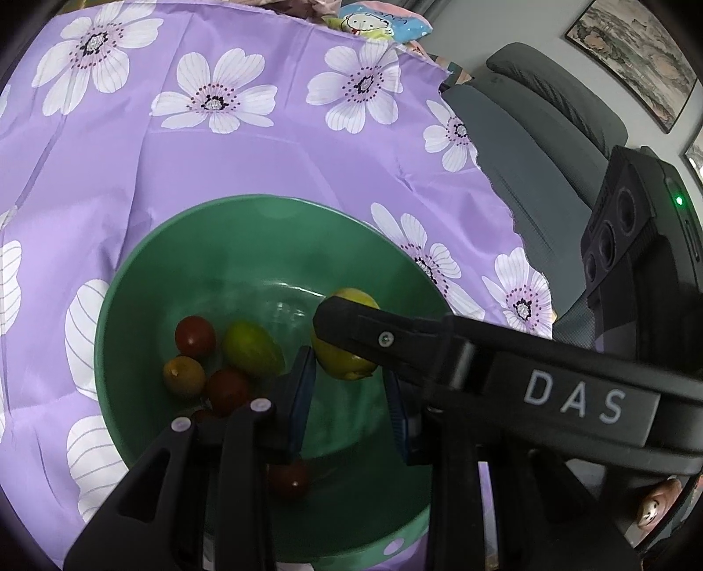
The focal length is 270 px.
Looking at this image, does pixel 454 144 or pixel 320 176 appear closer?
pixel 320 176

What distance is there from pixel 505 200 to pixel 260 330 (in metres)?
0.589

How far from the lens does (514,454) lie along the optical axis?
0.054m

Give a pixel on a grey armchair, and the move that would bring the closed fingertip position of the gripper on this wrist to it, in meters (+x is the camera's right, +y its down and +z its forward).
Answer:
(527, 131), offset (0.517, -0.494, 0.444)

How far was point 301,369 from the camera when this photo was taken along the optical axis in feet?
0.322

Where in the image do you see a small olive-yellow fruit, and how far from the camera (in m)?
[183, 375], 0.125 m

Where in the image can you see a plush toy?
(377, 19)

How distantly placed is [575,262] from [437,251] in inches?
15.30

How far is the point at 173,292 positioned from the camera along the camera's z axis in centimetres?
14.2

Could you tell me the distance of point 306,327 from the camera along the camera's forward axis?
0.210 m

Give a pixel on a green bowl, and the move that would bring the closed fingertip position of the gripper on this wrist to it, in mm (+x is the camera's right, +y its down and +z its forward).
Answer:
(132, 271), offset (-106, -42, -33)

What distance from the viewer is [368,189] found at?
43.3 cm

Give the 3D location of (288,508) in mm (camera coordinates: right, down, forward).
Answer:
(-37, 125, 111)

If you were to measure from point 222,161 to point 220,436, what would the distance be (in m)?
0.320

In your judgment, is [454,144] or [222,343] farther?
[454,144]

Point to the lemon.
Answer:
(337, 356)

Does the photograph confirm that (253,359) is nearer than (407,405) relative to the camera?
No

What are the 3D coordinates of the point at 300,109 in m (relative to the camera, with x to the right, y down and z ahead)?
(-0.110, -0.373, 0.471)

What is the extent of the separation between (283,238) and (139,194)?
15.6 cm

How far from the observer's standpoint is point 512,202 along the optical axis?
52.1 centimetres

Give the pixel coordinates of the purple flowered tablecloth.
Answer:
(132, 154)

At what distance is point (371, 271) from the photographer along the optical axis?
8.28 inches

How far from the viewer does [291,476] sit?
119 mm
